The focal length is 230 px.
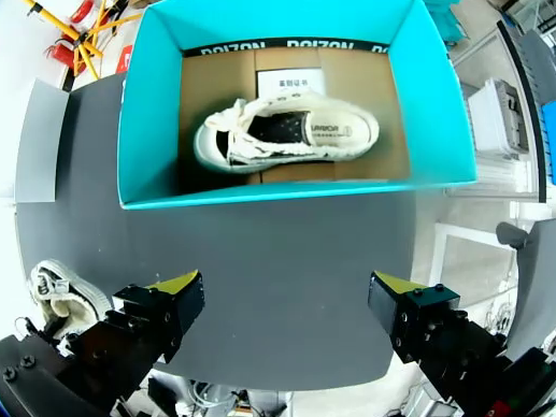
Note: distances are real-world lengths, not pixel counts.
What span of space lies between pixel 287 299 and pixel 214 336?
16.4cm

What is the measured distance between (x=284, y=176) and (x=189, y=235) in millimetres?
183

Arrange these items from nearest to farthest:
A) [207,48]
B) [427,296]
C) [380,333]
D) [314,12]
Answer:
1. [427,296]
2. [314,12]
3. [207,48]
4. [380,333]

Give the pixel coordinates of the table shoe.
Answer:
(56, 290)

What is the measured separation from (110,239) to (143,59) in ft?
1.11

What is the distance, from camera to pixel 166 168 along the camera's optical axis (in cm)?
30.1

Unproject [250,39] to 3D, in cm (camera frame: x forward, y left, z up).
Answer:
(30.0, 5.0, 28.0)

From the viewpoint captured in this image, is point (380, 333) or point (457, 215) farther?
point (457, 215)

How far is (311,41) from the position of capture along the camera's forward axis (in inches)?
12.04

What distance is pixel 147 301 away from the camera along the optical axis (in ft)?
0.23

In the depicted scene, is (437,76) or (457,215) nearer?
(437,76)

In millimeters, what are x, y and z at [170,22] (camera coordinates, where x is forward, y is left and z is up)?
(230, 171, 282)

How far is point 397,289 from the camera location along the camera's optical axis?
8.9 centimetres

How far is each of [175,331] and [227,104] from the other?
34.5 cm

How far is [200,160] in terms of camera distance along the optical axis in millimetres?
302

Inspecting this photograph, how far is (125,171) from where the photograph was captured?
0.21 meters

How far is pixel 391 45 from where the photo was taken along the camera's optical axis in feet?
0.96

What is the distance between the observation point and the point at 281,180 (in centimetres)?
34.6
